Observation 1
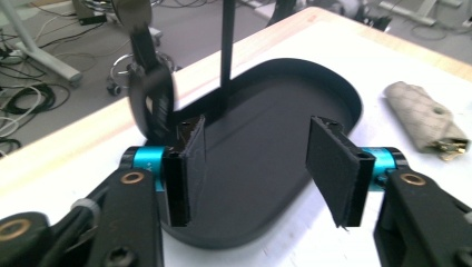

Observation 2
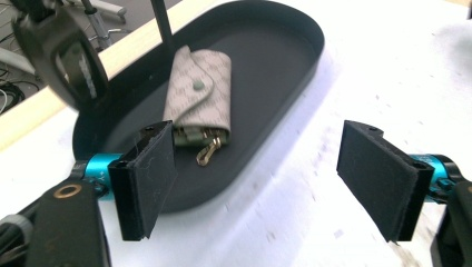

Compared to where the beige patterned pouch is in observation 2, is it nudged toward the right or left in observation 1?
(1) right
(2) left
(1) right

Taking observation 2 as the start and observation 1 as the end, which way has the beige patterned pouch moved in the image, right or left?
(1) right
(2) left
(1) right

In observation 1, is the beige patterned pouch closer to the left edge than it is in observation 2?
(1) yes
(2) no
(2) no

